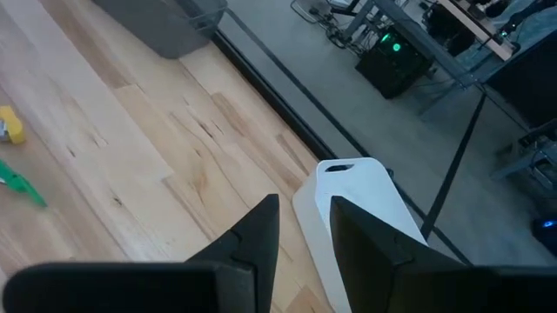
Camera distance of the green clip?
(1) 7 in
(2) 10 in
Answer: (2) 10 in
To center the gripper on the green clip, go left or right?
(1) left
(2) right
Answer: (1) left
